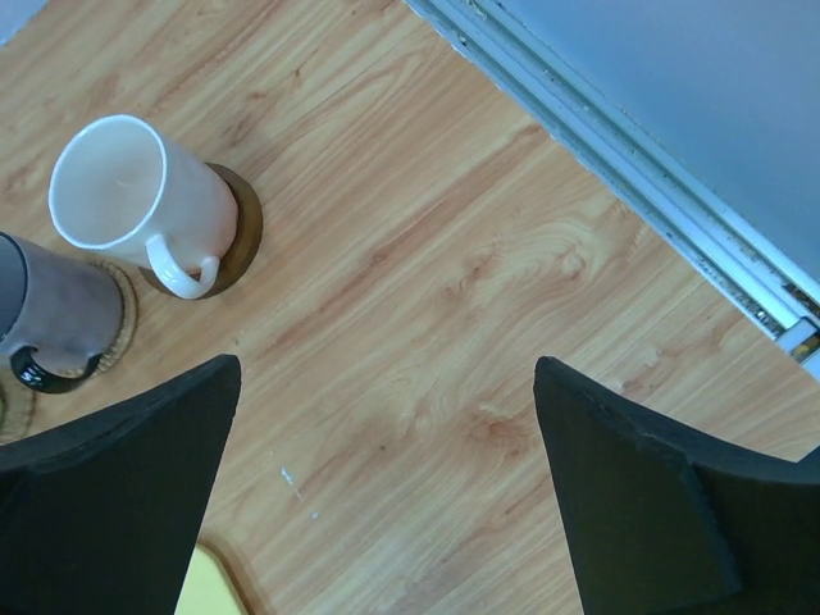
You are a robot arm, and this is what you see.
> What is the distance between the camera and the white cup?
34.7 cm
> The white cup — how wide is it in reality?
7.9 cm
